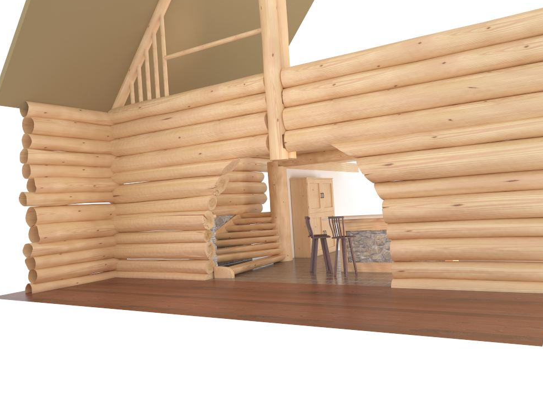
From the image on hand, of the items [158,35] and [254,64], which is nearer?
[158,35]

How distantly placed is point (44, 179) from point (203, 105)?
4096 mm

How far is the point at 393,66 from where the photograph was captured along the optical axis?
9.10 metres

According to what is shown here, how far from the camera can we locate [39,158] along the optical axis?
11.3 m

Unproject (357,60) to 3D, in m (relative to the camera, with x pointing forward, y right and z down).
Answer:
(9.35, 1.63, -2.72)

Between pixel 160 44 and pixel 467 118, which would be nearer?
pixel 467 118

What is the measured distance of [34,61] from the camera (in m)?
10.8

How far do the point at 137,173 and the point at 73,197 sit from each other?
1.64 metres

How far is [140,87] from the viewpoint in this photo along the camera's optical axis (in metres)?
12.7

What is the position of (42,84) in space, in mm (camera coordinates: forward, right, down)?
(11283, -5238, -2720)

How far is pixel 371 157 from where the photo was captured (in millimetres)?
9285

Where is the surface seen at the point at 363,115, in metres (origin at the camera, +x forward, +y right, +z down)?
(9.37, 1.74, -1.68)

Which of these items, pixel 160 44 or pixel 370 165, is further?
pixel 160 44

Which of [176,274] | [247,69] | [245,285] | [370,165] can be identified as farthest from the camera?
[247,69]

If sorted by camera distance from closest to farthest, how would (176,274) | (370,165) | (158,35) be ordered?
(370,165)
(176,274)
(158,35)

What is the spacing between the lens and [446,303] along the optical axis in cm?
747

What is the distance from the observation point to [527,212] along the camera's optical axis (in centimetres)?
786

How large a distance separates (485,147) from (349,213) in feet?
35.0

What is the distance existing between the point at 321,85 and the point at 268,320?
4.97 m

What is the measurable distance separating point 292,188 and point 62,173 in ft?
21.1

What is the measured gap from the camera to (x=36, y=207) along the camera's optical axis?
11470 mm

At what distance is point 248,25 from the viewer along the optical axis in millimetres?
14974

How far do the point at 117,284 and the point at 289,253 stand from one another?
16.2ft
